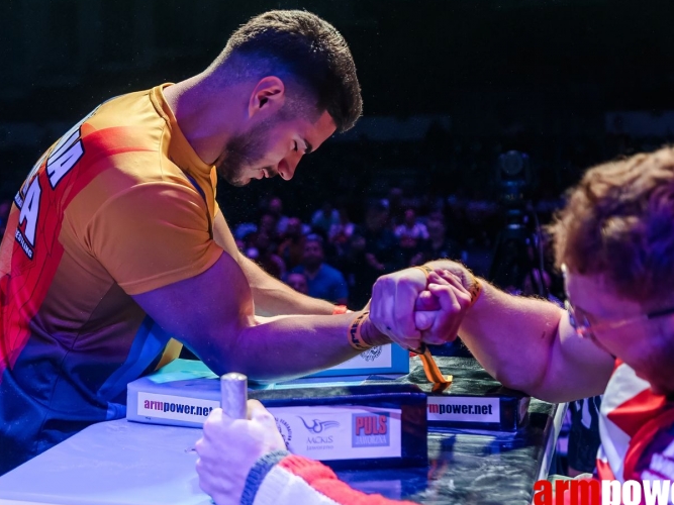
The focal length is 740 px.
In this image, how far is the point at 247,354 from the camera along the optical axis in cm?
123

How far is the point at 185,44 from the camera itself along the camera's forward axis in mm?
4868

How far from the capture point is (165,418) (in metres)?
1.13

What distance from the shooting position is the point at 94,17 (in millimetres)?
4891

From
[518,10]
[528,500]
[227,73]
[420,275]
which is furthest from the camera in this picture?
[518,10]

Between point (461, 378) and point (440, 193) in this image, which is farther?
point (440, 193)

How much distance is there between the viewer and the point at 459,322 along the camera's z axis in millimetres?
1221

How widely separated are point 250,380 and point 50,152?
2.01ft

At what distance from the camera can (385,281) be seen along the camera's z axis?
1.22m

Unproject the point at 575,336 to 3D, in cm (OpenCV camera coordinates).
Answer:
(38, 13, 120)

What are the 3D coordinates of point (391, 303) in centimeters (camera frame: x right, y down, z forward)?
(9, 8, 118)

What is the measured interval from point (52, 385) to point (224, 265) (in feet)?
1.16

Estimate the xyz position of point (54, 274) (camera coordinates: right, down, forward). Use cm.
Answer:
(-50, 4, 130)

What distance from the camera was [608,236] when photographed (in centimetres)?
70

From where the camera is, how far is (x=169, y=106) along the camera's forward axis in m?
1.45

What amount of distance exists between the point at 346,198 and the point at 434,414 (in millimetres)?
4066

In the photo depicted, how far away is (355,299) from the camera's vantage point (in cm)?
487

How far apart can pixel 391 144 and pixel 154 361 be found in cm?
386

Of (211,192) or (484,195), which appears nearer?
(211,192)

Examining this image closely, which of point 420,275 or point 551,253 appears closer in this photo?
point 551,253

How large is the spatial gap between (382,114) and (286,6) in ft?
3.24

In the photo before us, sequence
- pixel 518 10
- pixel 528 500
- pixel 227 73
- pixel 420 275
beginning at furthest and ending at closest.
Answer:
pixel 518 10 > pixel 227 73 > pixel 420 275 > pixel 528 500

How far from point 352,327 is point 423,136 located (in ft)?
12.9
